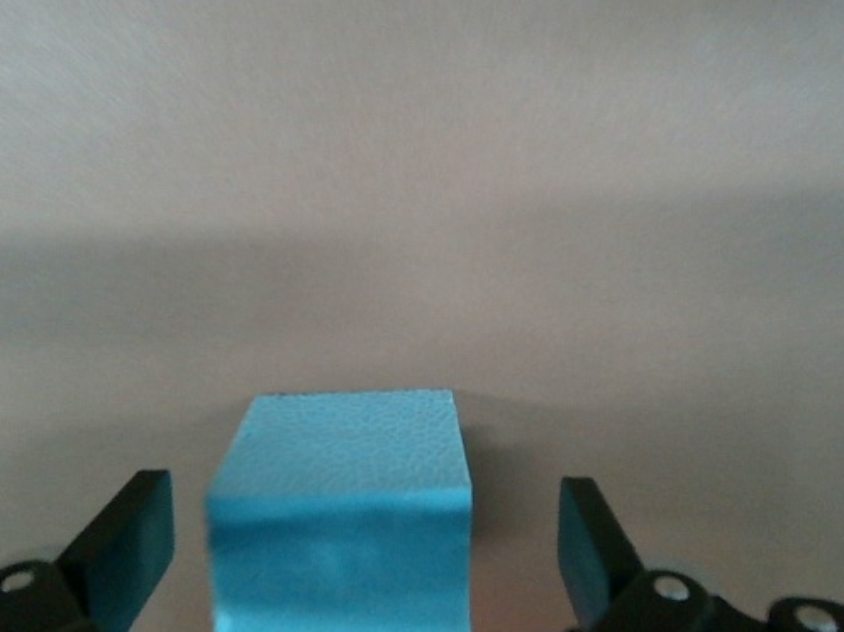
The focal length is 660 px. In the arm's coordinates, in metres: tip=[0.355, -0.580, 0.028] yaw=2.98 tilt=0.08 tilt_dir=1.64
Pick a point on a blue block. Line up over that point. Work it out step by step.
Blue block: pixel (341, 490)
Spot straight below the gripper: (367, 509)
Error right in the picture ≈ -0.004 m
Error up in the picture ≈ 0.018 m
Picture right, in the arm's axes = (cos(yaw), sin(yaw)) = (cos(2.98), sin(2.98)) = (-0.987, 0.161)
Picture up, in the arm's axes = (-sin(yaw), cos(yaw)) = (-0.161, -0.987)
Move = error right * picture right + error up * picture up = -0.004 * (-0.987, 0.161) + 0.018 * (-0.161, -0.987) = (0.001, -0.018) m
Goal = tip + move = (0.355, -0.580) + (0.001, -0.018) = (0.356, -0.598) m
Length of the move = sqrt(0.001^2 + (-0.018)^2) = 0.018 m
Lined up already (within 0.02 m)? 0.018 < 0.02, so yes
